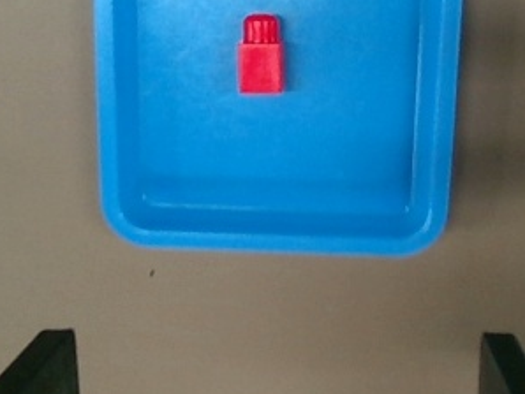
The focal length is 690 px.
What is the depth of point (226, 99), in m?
0.533
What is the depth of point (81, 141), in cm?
54.3
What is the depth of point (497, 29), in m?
0.521
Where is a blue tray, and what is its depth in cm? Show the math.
Pixel: (111, 36)
Edges: (96, 17), (461, 27)
Apparent size = √((461 - 96)² + (27 - 17)²) = 365 px
True size ≈ 26.5 cm
Depth = focal length · true size / apparent size = 690 · 26.5 / 365 = 50.1 cm
